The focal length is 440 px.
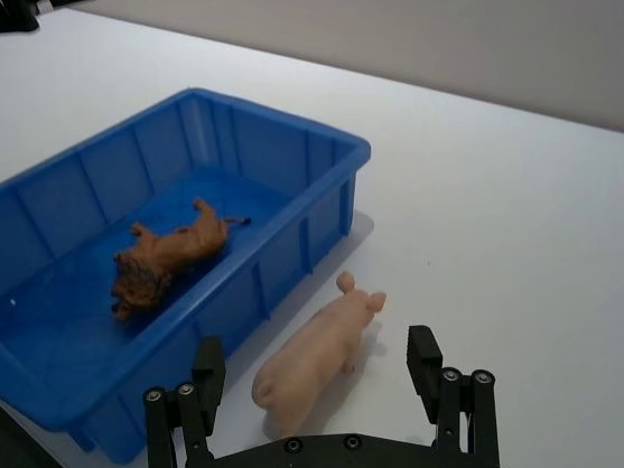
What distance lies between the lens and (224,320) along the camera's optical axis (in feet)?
0.789

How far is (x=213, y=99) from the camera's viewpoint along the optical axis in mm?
360

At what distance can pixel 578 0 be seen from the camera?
15.85 inches

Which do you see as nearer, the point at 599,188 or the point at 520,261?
the point at 520,261

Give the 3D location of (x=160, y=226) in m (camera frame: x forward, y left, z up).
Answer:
(0.347, 0.120, 0.006)

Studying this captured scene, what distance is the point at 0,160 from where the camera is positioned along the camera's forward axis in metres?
0.441

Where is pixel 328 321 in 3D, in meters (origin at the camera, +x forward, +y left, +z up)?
(0.228, -0.009, -0.045)

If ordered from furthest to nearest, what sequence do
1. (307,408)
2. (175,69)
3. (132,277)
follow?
(175,69) → (132,277) → (307,408)

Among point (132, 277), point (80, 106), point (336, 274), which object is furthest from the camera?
point (80, 106)

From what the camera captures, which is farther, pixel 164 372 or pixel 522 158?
pixel 522 158

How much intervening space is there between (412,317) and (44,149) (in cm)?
41.2

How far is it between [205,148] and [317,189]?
173 millimetres

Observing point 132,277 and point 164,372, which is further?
point 132,277

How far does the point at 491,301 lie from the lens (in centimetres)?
29.2

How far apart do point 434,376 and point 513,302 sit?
16.2 centimetres

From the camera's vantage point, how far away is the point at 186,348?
219 millimetres

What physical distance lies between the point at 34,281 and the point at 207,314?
166 mm

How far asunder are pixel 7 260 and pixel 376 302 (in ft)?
0.801

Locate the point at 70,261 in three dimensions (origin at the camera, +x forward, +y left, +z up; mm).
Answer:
(319, 178, -20)

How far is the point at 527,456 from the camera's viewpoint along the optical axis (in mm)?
222

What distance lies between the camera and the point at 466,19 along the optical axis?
0.463m

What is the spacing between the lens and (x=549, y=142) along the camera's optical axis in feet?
1.404

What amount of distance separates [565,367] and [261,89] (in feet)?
1.410
